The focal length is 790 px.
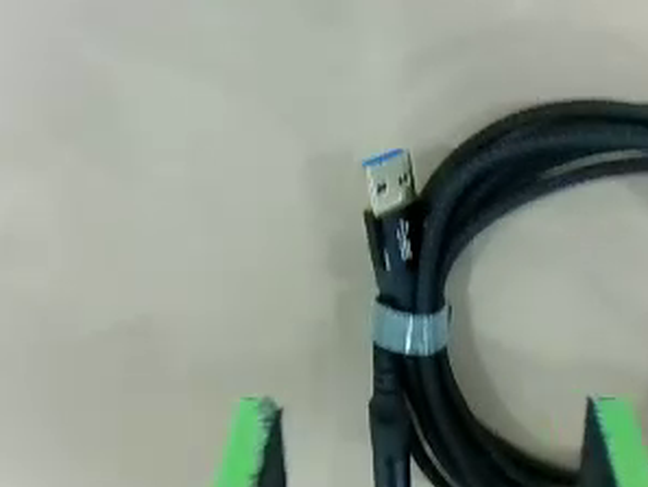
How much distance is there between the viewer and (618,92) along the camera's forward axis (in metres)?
0.183

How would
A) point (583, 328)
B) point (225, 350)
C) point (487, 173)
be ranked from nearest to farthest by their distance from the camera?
point (487, 173) < point (583, 328) < point (225, 350)

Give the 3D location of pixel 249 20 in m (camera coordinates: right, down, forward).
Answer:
(-0.019, -0.057, 0.195)

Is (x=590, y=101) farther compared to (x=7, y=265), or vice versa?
(x=7, y=265)

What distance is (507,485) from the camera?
208mm

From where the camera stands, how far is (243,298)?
218mm

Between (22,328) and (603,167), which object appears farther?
(22,328)

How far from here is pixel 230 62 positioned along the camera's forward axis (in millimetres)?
199

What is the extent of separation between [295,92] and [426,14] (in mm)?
39

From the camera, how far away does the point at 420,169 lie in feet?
0.649

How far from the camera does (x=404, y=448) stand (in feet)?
0.656

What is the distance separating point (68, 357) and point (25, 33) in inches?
3.85

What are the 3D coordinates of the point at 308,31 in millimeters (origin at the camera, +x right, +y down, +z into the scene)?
(-4, -53, 193)

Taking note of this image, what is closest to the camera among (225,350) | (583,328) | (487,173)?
(487,173)

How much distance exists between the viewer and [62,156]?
216mm

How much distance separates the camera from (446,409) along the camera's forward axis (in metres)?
0.198

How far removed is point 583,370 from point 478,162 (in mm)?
70

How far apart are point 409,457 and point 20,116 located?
14.5 centimetres

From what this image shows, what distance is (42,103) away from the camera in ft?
0.698

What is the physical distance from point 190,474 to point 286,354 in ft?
0.182

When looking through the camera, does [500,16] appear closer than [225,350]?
Yes

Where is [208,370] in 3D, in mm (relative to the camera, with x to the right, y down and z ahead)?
(-34, 37, 227)
